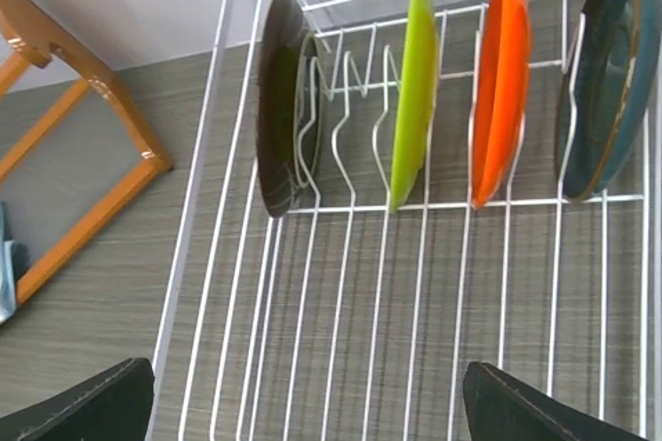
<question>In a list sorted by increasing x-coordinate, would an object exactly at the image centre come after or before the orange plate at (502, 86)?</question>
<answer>before</answer>
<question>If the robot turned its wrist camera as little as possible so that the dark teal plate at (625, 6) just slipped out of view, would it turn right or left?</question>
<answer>left</answer>
